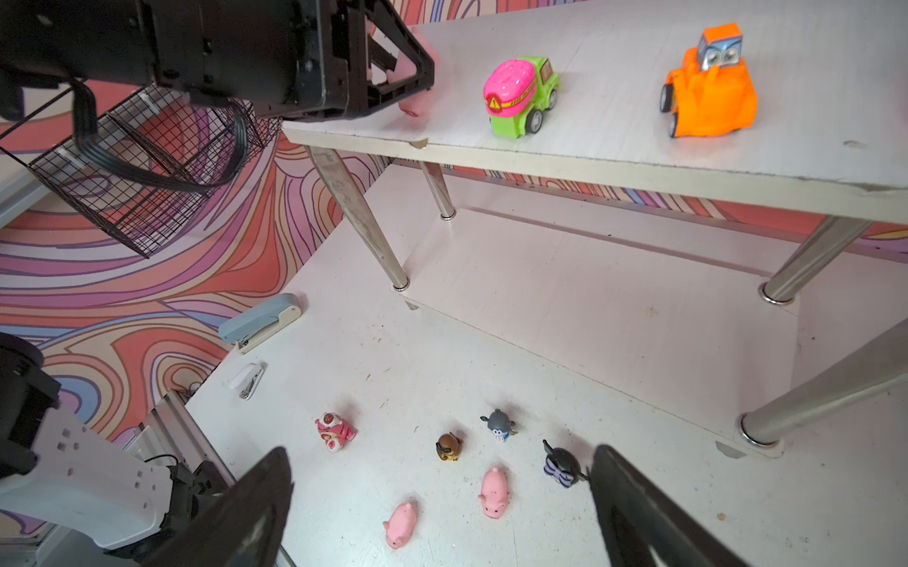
* **the pink-green toy car at [521, 96] sideways correction:** 1.8 in right
* **the white laminate shelf boards at [614, 59] separation from fingertips:** 10.7 in
* **fingertip-to-chrome tube legs at [358, 221] lateral offset:** 4.4 in left
* **remaining stroke from the fingertips to the pink-green toy car at [521, 96]:** 5.8 in
* **the chrome tube legs at [358, 221] forward separation from the gripper tips along the tool axis:** 14.0 in
* **vertical error from the gripper's centerline to the pink-green toy car at [521, 96], wrist view:** 3.8 in up
